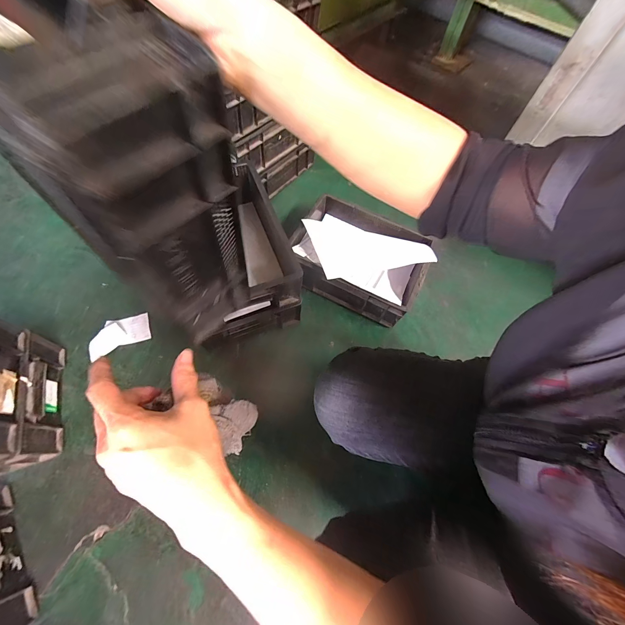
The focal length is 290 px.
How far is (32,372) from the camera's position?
1.876 feet

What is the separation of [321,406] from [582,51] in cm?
75.4

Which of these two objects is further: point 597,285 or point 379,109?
point 379,109

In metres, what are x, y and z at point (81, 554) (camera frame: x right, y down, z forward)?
(-0.431, 0.452, 0.535)

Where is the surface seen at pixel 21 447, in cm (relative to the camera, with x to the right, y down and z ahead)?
(-52.3, 24.2, 51.6)

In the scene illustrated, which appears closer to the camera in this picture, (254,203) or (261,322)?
(261,322)

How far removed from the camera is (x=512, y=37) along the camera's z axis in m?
1.537

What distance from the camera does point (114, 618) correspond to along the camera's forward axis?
49.8 centimetres

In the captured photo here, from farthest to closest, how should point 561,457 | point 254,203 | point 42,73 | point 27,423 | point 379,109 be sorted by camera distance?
point 254,203 > point 27,423 > point 379,109 > point 561,457 > point 42,73

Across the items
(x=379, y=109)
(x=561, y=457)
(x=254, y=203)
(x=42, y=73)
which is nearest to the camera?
(x=42, y=73)

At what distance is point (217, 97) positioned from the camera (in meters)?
0.189

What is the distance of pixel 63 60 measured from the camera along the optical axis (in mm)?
155

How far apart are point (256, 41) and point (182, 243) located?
0.522 feet

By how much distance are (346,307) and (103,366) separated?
0.611 metres

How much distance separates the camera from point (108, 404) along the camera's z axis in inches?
7.91

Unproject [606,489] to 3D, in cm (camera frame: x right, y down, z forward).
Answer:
(15.1, 9.1, 14.8)

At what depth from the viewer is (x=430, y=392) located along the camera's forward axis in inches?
14.42

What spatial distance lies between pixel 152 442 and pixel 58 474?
0.623m

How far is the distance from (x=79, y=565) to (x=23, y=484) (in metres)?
0.205

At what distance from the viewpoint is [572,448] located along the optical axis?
175 mm

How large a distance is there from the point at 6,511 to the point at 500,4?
2366mm

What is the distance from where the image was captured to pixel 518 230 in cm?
25.1

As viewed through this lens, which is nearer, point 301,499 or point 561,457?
point 561,457
